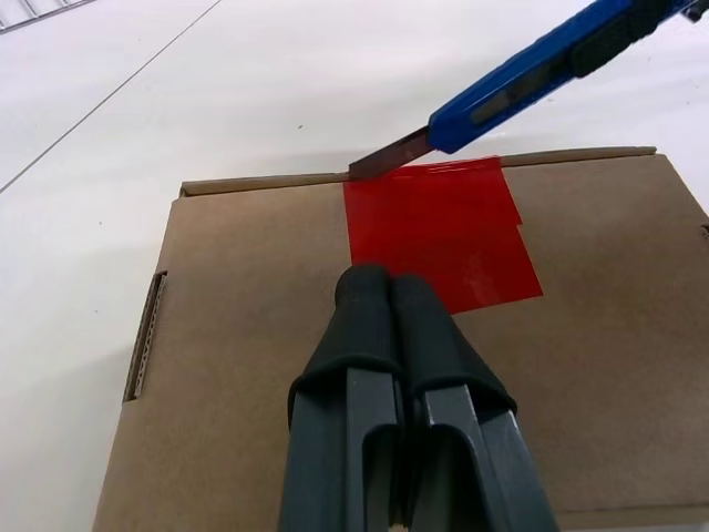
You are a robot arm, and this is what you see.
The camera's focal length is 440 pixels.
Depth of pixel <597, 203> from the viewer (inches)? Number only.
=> 4.9
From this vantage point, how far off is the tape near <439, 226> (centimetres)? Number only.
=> 12.6
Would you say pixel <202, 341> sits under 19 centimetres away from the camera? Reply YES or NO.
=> YES
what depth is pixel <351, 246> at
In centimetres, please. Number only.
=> 12.4
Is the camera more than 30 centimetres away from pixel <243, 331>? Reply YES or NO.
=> NO
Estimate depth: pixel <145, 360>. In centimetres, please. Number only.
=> 10.6
